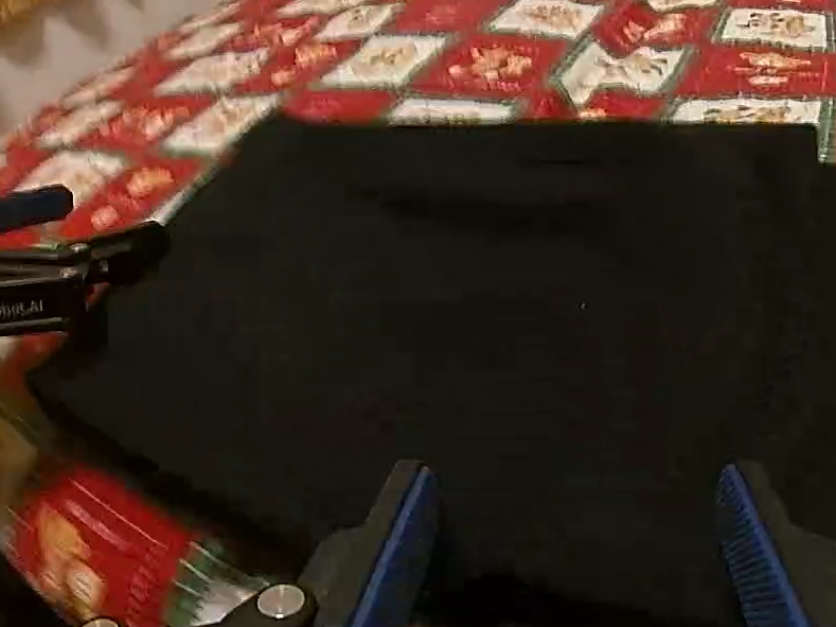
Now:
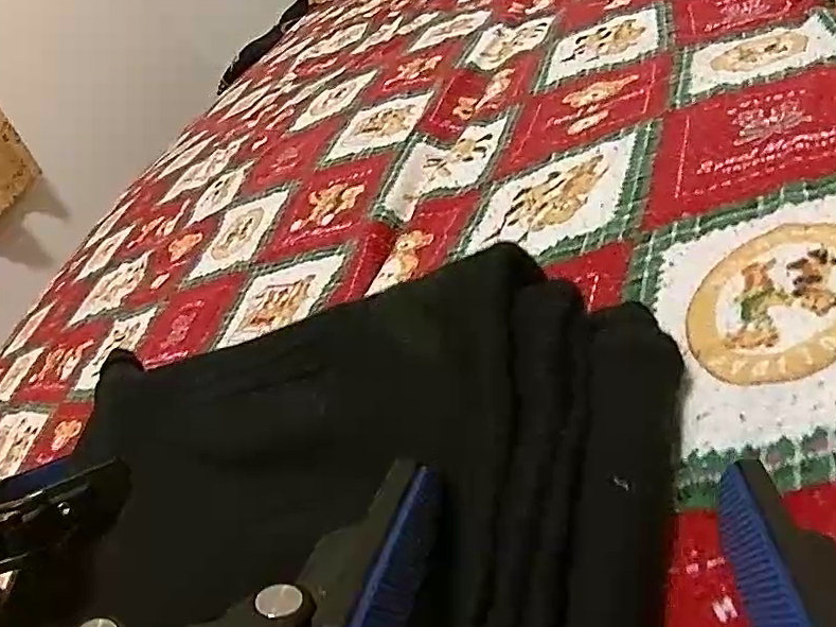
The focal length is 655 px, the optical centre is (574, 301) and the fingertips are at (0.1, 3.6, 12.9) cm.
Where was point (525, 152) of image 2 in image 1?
[708, 82]
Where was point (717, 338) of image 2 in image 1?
out of view
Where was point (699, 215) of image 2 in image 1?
out of view
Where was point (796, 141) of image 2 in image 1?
out of view
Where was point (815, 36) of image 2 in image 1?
out of view
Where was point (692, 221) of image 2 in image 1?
out of view
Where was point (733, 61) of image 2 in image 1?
out of view
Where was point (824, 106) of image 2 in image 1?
out of view
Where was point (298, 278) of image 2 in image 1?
[459, 111]
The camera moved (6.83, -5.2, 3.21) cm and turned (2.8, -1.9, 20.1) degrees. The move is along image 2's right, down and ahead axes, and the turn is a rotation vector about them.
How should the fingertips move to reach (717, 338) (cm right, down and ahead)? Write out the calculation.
Same point in image 1: out of view, so can't triangulate
Estimated depth ≈ 15.5 cm
Right of the camera = (x - centre x) * depth / focal length = (717 - 574) * 15.5 / 655 = 3.4 cm
Down from the camera = (y - centre y) * depth / focal length = (338 - 301) * 15.5 / 655 = 0.9 cm
Offset = (right, down, depth) - fingertips = (3.4, 0.9, 15.5) - (0.1, 3.6, 12.9) = (3.3, -2.7, 2.6) cm
Would closing now pinch that exact spot? no
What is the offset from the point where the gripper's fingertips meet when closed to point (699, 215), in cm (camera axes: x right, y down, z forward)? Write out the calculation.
Same point in image 1: out of view, so can't triangulate
Estimated depth ≈ 19.9 cm
Right of the camera = (x - centre x) * depth / focal length = (699 - 574) * 19.9 / 655 = 3.8 cm
Down from the camera = (y - centre y) * depth / focal length = (215 - 301) * 19.9 / 655 = -2.6 cm
Offset = (right, down, depth) - fingertips = (3.8, -2.6, 19.9) - (0.1, 3.6, 12.9) = (3.7, -6.2, 7.0) cm
Would closing now pinch that exact spot? no
